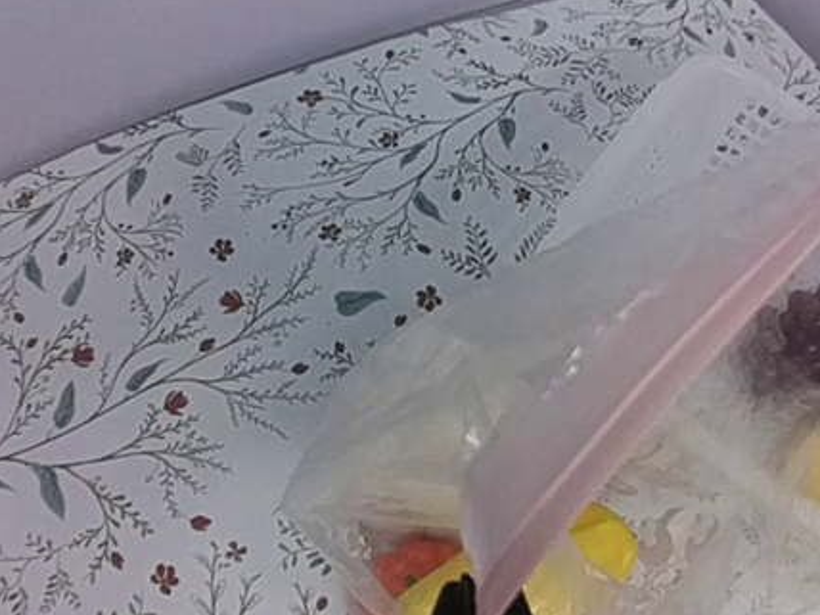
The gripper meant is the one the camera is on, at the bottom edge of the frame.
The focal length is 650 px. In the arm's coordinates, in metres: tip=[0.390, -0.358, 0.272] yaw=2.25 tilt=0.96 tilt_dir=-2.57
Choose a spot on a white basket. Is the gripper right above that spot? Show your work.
White basket: pixel (619, 179)
Spot straight below the gripper: (408, 607)
Offset right in the image: about 0.103 m
Offset up in the image: about 0.220 m
Image right, in the arm's axes = (cos(yaw), sin(yaw)) = (cos(2.25), sin(2.25)) = (-0.628, 0.778)
Image up, in the arm's axes = (-sin(yaw), cos(yaw)) = (-0.778, -0.628)
Move = offset right * image right + offset up * image up = 0.103 * (-0.628, 0.778) + 0.220 * (-0.778, -0.628) = (-0.236, -0.058) m
Goal = tip + move = (0.390, -0.358) + (-0.236, -0.058) = (0.154, -0.416) m
Length of the move = sqrt((-0.236)^2 + (-0.058)^2) = 0.243 m
Lined up (within 0.02 m)? 0.243 >= 0.02, so no
